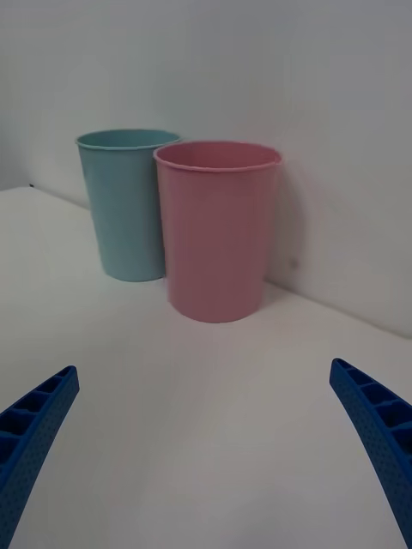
Question: I'd like to know which is nearer the camera: the spot at pixel (x=13, y=128) or the spot at pixel (x=375, y=478).
Answer: spot at pixel (x=375, y=478)

Question: I'd like to know which is nearer the camera: the spot at pixel (x=167, y=524) or the spot at pixel (x=294, y=252).
Answer: spot at pixel (x=167, y=524)

Question: If I'm looking through this camera, how far away is the spot at pixel (x=310, y=133)? Use cm. Number only.
Answer: 43.3

